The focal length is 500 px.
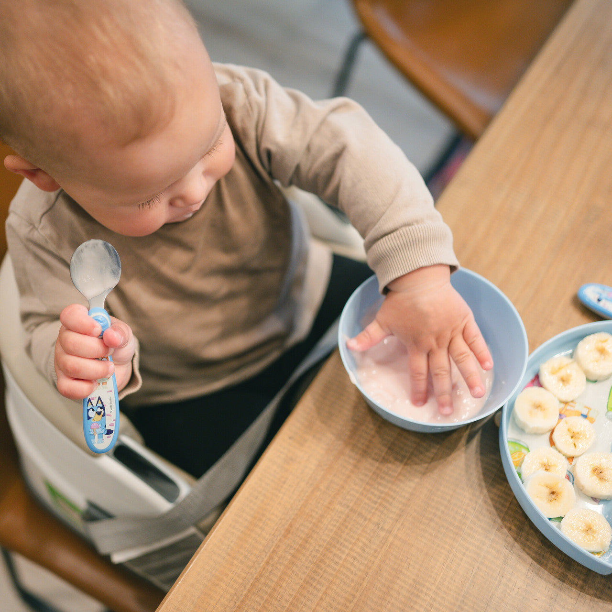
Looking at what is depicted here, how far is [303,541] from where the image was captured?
469mm

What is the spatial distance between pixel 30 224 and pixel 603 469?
660mm

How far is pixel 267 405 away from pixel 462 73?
0.99m

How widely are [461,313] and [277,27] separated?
76.0 inches

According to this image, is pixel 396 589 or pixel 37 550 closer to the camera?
pixel 396 589

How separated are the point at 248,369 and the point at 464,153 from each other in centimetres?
123

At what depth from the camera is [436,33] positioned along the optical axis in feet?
4.33

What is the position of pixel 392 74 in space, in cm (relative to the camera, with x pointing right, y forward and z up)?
(34, 195, 91)

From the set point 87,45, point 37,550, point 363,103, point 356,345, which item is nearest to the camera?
point 87,45

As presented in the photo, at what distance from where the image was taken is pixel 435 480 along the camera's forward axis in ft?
1.61

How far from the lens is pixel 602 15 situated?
0.85 m

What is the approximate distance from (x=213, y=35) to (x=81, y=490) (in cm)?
187

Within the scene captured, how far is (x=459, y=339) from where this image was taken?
0.55 m

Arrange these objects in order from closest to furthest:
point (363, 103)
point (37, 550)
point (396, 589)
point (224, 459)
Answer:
point (396, 589) < point (224, 459) < point (37, 550) < point (363, 103)

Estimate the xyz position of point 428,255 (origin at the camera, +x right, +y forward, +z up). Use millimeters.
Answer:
(132, 537, 55)

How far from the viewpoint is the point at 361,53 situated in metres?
1.98

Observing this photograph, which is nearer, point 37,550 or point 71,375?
point 71,375

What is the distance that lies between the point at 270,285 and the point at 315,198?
280mm

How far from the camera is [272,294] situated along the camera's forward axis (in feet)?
2.69

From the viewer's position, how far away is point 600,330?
1.74ft

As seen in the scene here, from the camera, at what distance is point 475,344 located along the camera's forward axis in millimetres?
546

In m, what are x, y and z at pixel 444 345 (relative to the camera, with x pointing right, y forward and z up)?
(0.15, 0.55, -0.04)
